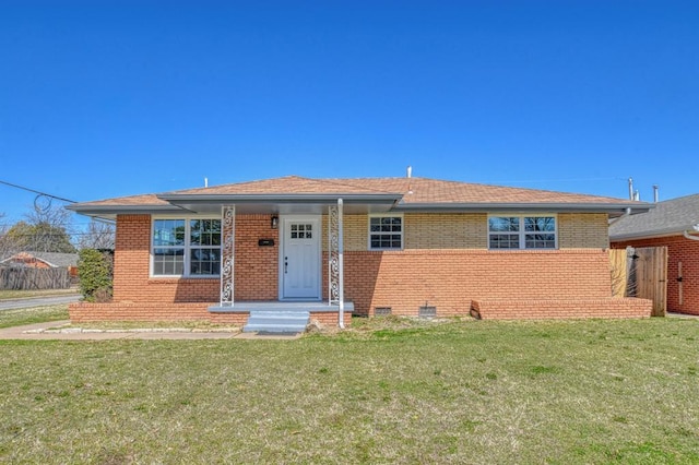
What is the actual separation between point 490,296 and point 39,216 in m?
50.2

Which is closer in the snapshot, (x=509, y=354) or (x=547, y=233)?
(x=509, y=354)

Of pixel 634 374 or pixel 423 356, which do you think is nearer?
pixel 634 374

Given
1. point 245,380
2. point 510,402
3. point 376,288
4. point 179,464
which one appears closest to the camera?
point 179,464

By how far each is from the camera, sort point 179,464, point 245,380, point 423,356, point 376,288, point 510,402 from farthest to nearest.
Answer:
point 376,288 > point 423,356 > point 245,380 > point 510,402 > point 179,464

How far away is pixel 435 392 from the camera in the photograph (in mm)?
4770

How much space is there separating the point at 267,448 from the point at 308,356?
3325 mm

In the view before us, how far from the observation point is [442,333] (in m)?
8.89

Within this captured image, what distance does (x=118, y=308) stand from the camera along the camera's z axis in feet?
35.6

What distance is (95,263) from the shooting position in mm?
12062

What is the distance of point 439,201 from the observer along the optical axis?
11.7 meters

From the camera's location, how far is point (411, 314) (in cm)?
1188

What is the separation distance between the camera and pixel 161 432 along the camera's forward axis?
11.9 feet

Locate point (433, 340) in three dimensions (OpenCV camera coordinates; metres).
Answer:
(1.55, 2.00, 8.06)

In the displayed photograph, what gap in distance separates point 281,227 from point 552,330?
713 centimetres

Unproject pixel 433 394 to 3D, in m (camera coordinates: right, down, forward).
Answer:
(0.90, 1.76, 4.69)

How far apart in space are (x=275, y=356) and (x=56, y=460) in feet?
12.1

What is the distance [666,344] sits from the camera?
7.55 meters

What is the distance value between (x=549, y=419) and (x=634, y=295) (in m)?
10.6

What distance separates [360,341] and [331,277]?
3.17 metres

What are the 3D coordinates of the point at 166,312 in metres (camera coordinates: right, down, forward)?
(-4.58, 2.01, 10.85)

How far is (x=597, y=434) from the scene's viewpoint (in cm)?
357

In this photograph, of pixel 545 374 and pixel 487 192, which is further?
pixel 487 192
